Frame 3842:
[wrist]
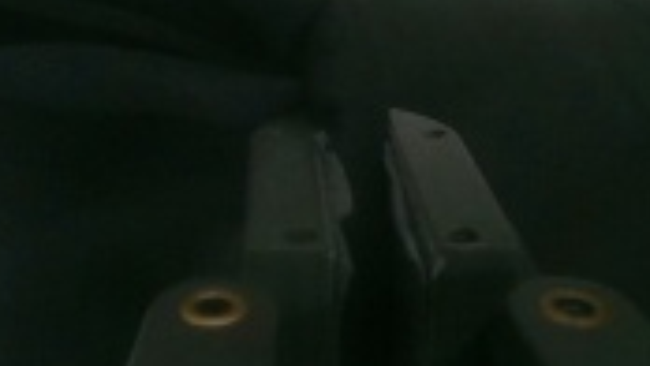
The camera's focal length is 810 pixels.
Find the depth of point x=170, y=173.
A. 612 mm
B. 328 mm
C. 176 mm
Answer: C. 176 mm
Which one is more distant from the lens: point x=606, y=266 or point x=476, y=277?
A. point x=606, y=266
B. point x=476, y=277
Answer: A. point x=606, y=266
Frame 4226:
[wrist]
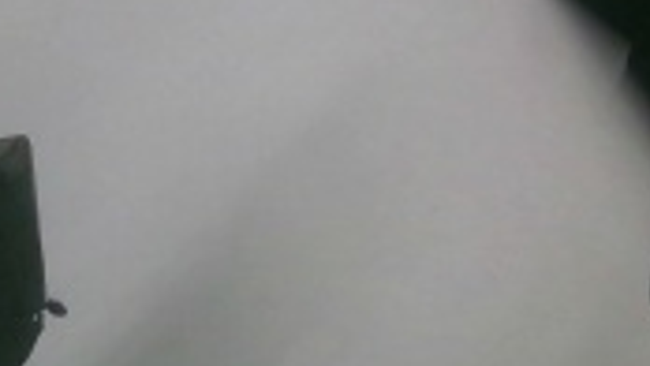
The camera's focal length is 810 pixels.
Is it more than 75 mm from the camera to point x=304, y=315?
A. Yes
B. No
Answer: A. Yes
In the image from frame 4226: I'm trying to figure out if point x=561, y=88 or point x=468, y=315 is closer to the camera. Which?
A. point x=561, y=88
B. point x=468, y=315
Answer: B. point x=468, y=315
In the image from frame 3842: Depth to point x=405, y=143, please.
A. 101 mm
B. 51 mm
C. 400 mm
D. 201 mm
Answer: A. 101 mm
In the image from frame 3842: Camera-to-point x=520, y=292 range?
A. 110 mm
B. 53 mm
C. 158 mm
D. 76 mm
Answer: D. 76 mm
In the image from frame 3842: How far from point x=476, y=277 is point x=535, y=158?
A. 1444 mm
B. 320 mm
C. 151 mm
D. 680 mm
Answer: C. 151 mm
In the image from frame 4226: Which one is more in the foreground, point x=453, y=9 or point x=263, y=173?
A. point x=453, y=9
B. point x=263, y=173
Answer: B. point x=263, y=173
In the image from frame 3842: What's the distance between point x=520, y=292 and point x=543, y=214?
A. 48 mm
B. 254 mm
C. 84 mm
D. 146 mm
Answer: D. 146 mm
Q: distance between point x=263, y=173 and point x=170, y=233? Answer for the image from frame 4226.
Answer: 23 mm
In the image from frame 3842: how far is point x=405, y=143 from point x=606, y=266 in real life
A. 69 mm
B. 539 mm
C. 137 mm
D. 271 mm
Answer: C. 137 mm
